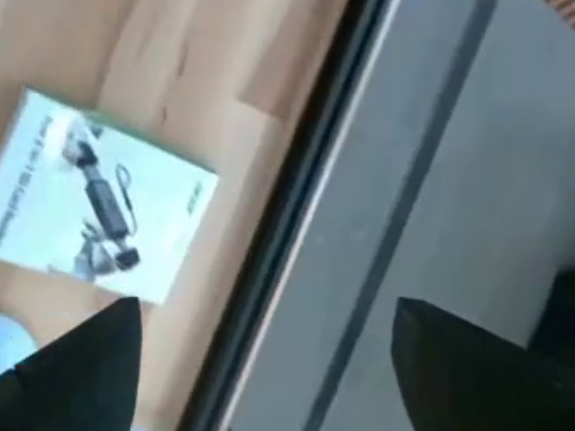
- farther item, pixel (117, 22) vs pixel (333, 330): pixel (333, 330)
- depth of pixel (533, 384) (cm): 7.4
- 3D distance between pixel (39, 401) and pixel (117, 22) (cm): 25.5
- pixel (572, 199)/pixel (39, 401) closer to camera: pixel (39, 401)
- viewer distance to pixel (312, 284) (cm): 165.5
